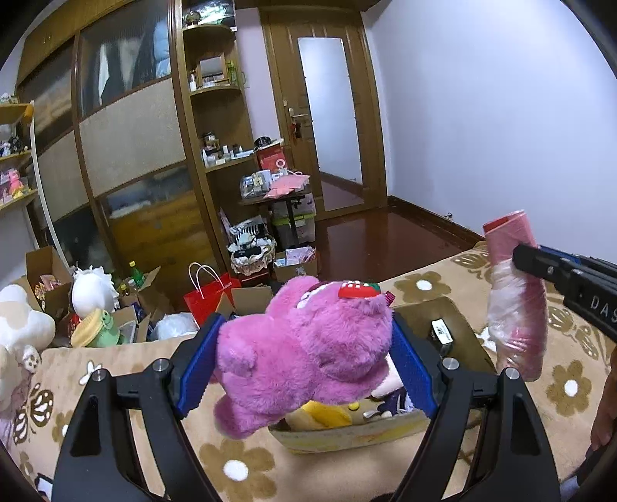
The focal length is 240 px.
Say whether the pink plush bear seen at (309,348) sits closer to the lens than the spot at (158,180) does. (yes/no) Yes.
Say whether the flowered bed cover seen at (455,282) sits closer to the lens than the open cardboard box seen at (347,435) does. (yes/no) No.
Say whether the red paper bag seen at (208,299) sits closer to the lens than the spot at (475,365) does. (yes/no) No.
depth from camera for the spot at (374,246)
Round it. Approx. 162 centimeters.
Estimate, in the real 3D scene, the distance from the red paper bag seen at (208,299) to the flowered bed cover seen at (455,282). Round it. Approx. 79 centimeters.
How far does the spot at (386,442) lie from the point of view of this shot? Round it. Approx. 22 centimeters.
